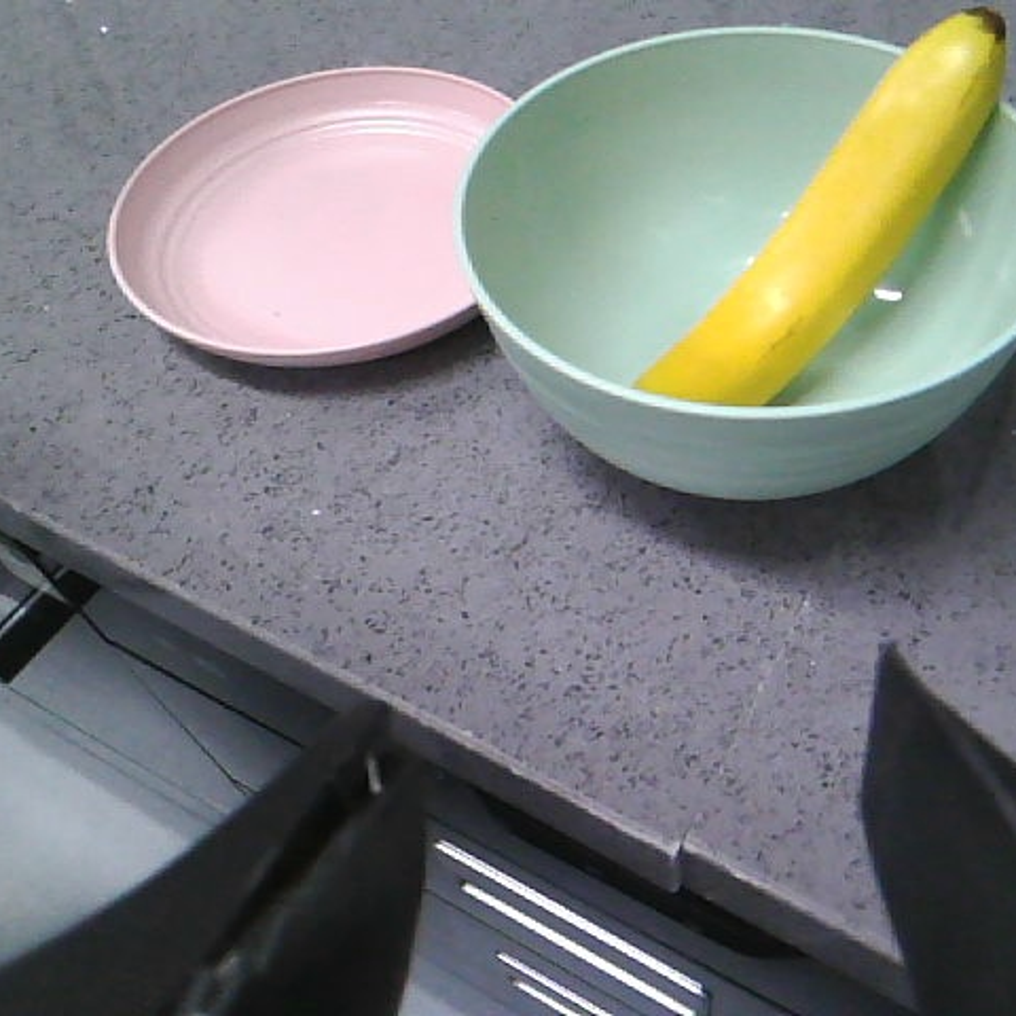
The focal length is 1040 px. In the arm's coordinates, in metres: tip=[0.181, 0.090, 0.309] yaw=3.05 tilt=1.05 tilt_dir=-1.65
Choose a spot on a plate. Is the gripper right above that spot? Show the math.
Plate: at (286, 231)
Going straight down, the gripper lands: below the picture
Gap right in the picture ≈ -0.163 m
Gap up in the picture ≈ 0.350 m
Picture right, in the arm's axes = (cos(yaw), sin(yaw)) = (cos(3.05), sin(3.05)) = (-0.996, 0.091)
Picture up, in the arm's axes = (-sin(yaw), cos(yaw)) = (-0.091, -0.996)
Move = gap right * picture right + gap up * picture up = -0.163 * (-0.996, 0.091) + 0.350 * (-0.091, -0.996) = (0.130, -0.363) m
New position = tip + move = (0.181, 0.090) + (0.130, -0.363) = (0.311, -0.273) m
Length of the move = sqrt(0.130^2 + (-0.363)^2) = 0.386 m
Lined up (within 0.02 m)? 0.386 >= 0.02, so no
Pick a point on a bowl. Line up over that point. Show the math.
Bowl: at (633, 180)
Going straight down, the gripper lands: below the picture
Gap right in the picture ≈ -0.001 m
Gap up in the picture ≈ 0.308 m
Picture right, in the arm's axes = (cos(yaw), sin(yaw)) = (cos(3.05), sin(3.05)) = (-0.996, 0.091)
Picture up, in the arm's axes = (-sin(yaw), cos(yaw)) = (-0.091, -0.996)
Move = gap right * picture right + gap up * picture up = -0.001 * (-0.996, 0.091) + 0.308 * (-0.091, -0.996) = (-0.027, -0.307) m
New position = tip + move = (0.181, 0.090) + (-0.027, -0.307) = (0.154, -0.217) m
Length of the move = sqrt((-0.027)^2 + (-0.307)^2) = 0.308 m
Already lined up (within 0.02 m)? 0.308 >= 0.02, so no
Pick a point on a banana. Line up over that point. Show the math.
Banana: at (911, 136)
Going straight down, the gripper lands: below the picture
Gap right in the picture ≈ 0.092 m
Gap up in the picture ≈ 0.259 m
Picture right, in the arm's axes = (cos(yaw), sin(yaw)) = (cos(3.05), sin(3.05)) = (-0.996, 0.091)
Picture up, in the arm's axes = (-sin(yaw), cos(yaw)) = (-0.091, -0.996)
Move = gap right * picture right + gap up * picture up = 0.092 * (-0.996, 0.091) + 0.259 * (-0.091, -0.996) = (-0.115, -0.250) m
New position = tip + move = (0.181, 0.090) + (-0.115, -0.250) = (0.066, -0.160) m
Length of the move = sqrt((-0.115)^2 + (-0.250)^2) = 0.275 m
Already lined up (within 0.02 m)? 0.275 >= 0.02, so no
